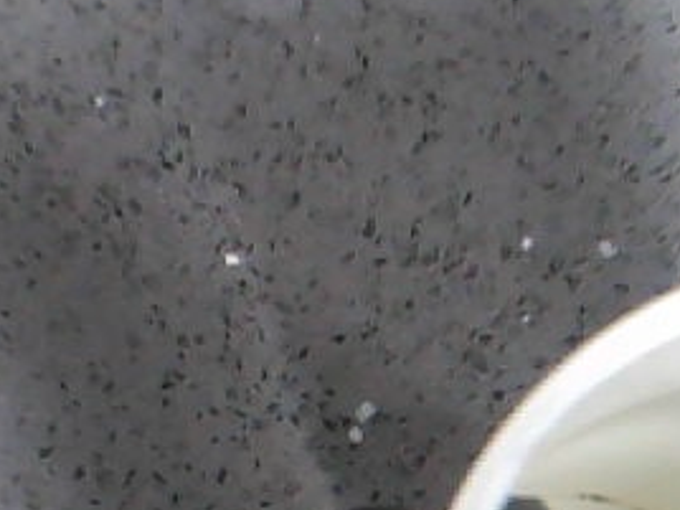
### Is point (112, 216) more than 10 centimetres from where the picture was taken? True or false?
true

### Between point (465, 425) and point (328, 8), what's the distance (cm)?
approx. 8.4 centimetres

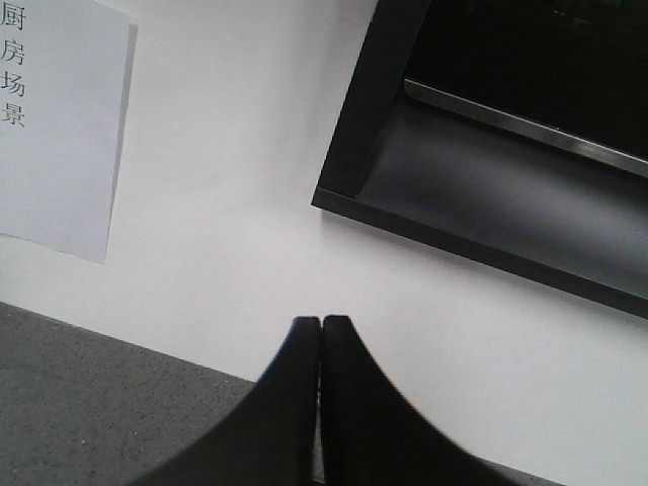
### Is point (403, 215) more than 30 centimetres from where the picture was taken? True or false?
true

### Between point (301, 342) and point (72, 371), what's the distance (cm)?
approx. 60.3 centimetres

